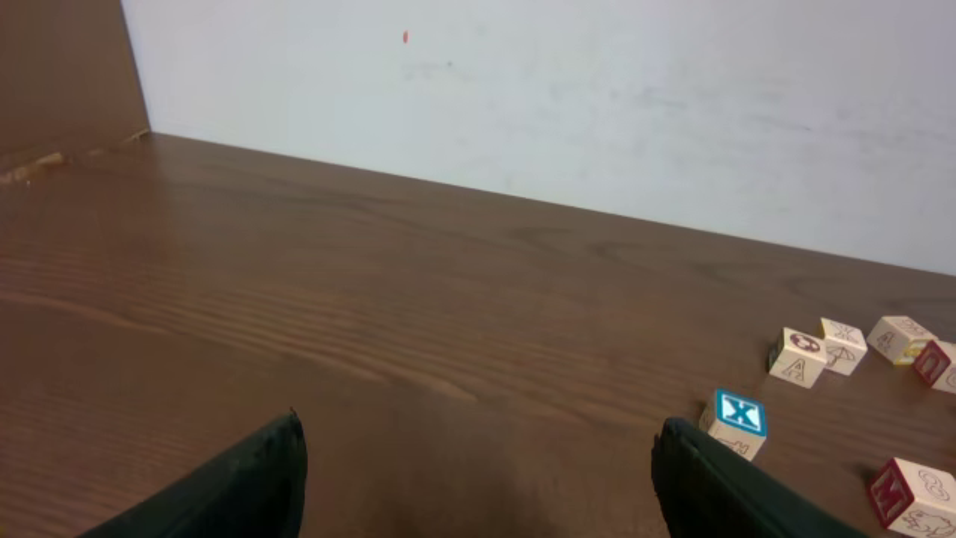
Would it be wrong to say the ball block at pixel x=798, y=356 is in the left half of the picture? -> yes
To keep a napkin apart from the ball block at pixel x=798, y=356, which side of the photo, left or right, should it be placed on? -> left
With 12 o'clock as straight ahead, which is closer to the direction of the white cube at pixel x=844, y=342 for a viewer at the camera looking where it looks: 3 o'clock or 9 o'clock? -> 3 o'clock
